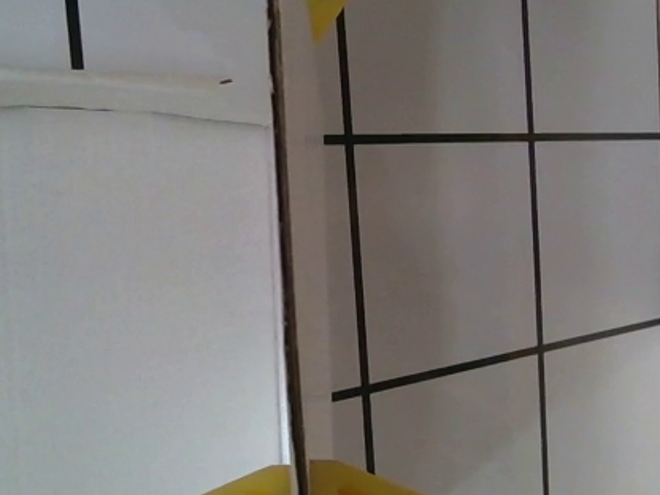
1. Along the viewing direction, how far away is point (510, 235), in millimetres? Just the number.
293
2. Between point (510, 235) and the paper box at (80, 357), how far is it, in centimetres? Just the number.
19.4
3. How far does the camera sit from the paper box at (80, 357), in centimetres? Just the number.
19.5
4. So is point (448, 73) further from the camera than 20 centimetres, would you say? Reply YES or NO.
YES
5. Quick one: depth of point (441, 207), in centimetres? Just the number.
27.2
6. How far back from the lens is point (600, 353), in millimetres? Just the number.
326
